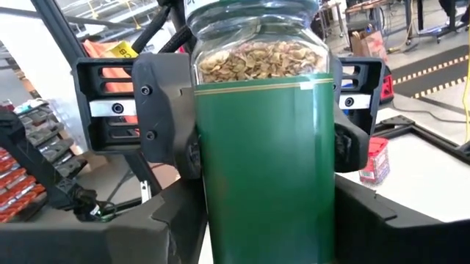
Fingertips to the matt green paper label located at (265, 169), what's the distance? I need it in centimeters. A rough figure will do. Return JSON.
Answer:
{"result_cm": 4}
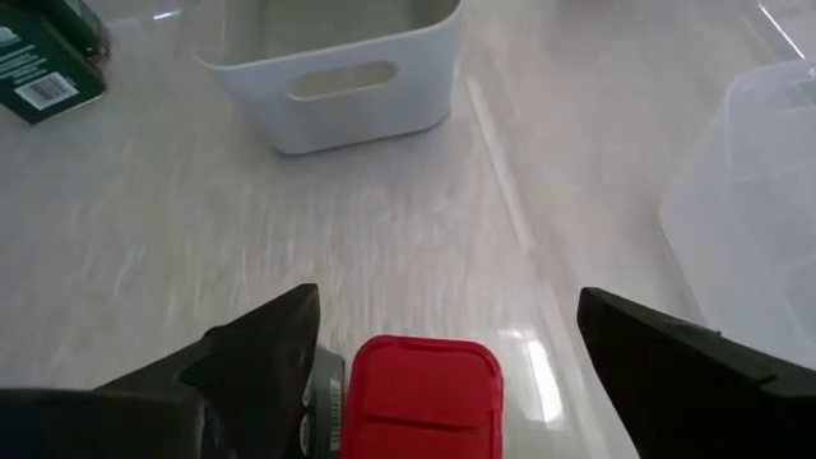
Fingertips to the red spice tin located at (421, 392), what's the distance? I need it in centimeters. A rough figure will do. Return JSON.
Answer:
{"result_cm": 4}
